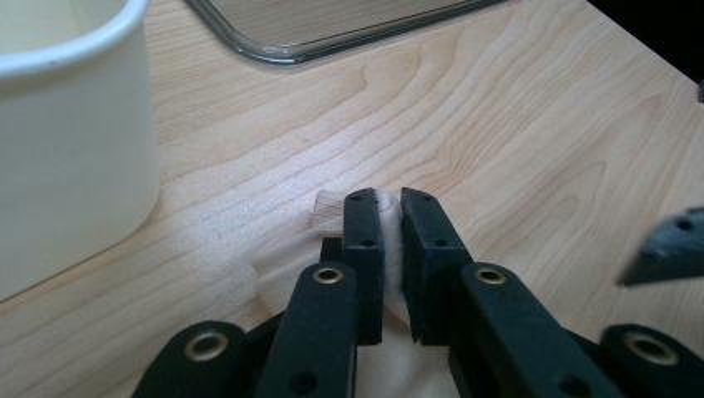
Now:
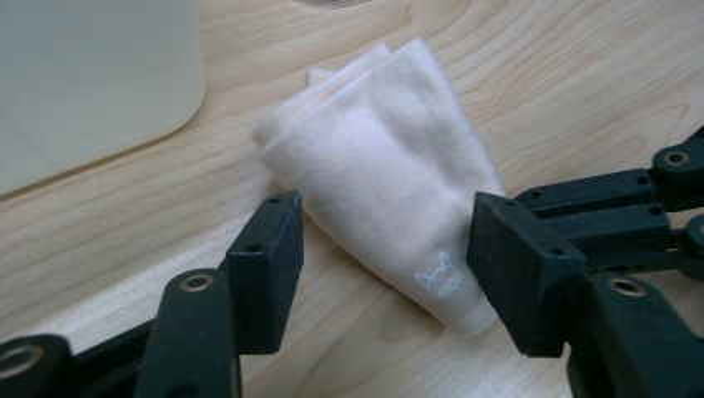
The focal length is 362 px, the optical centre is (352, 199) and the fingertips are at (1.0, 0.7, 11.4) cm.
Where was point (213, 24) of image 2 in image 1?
[161, 96]
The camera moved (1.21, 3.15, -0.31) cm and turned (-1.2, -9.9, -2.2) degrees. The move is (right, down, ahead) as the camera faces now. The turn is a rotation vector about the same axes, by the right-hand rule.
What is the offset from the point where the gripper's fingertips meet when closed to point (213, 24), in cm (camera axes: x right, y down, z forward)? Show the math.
Match in image 1: (161, 96)
Lens distortion: small
Without the rotation = (161, 96) rotated by (1.2, 9.9, 2.2) degrees = (238, 90)
Disparity in y = 90 − 24 = 66 px
Pixels from centre = 90 − 199 = -109 px
Depth = (focal length × move down − pixels from centre × move ahead) / disparity = (362 × 3.15 − (-109) × (-0.31)) / 66 = (1140.3 − 33.79) / 66 = 1106.51 / 66 = 16.8 cm
Right of the camera ≈ -6.5 cm
Down from the camera ≈ -8.3 cm
From the fingertips = (right, down, depth) − fingertips = (-6.5, -8.3, 16.8) − (1.0, 0.7, 11.4) = (-7.5, -9.0, 5.4) cm
Between the fingers? no
